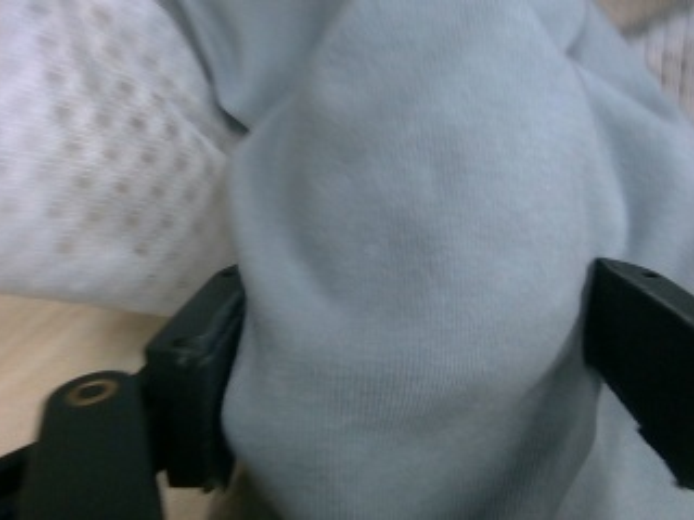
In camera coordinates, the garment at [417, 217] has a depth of 7.0 cm.
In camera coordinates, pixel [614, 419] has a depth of 8.9 cm.
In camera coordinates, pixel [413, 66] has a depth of 7.5 cm.
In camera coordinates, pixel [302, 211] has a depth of 7.8 cm.
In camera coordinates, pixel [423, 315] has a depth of 6.8 cm.
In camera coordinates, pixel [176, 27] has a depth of 11.5 cm.
